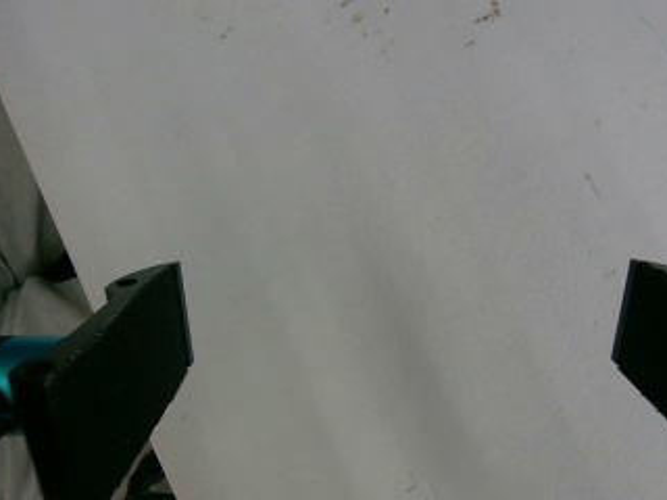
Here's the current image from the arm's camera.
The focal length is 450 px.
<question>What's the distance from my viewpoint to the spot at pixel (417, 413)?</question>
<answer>0.200 m</answer>
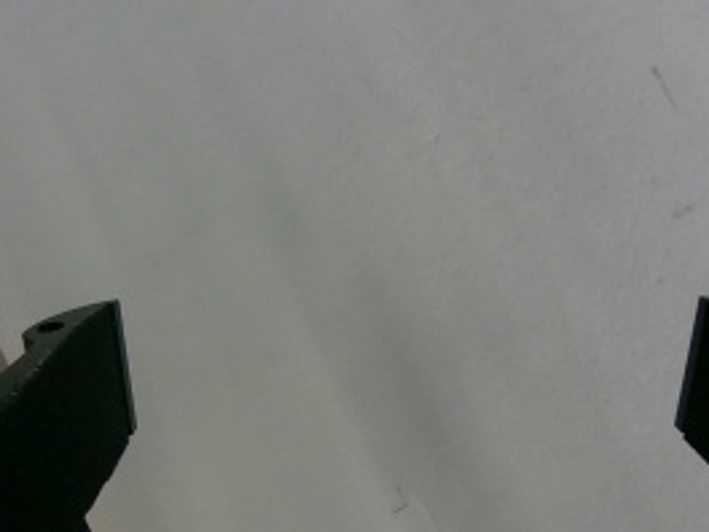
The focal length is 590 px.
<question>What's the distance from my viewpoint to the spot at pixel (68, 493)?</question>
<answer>0.077 m</answer>
